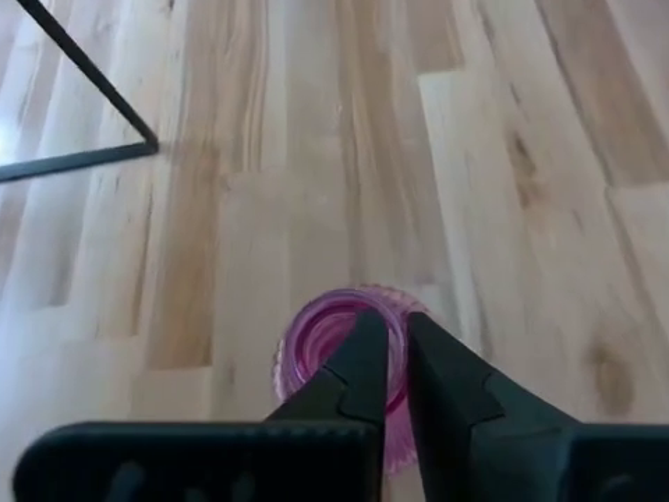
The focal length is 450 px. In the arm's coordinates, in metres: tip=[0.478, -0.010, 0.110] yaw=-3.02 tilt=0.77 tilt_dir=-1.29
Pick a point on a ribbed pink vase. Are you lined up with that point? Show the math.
Ribbed pink vase: pixel (322, 322)
Going straight down, the gripper lands at: (417, 392)
Gap right in the image ≈ -0.024 m
Gap up in the image ≈ 0.008 m
Image right, in the arm's axes = (cos(yaw), sin(yaw)) = (cos(-3.02), sin(-3.02)) = (-0.993, -0.121)
Image up, in the arm's axes = (-sin(yaw), cos(yaw)) = (0.121, -0.993)
Move = gap right * image right + gap up * image up = -0.024 * (-0.993, -0.121) + 0.008 * (0.121, -0.993) = (0.025, -0.005) m
New position = tip + move = (0.478, -0.010) + (0.025, -0.005) = (0.503, -0.015) m
Distance to move = sqrt(0.025^2 + (-0.005)^2) = 0.025 m
Lined up (within 0.02 m)? 0.025 >= 0.02, so no
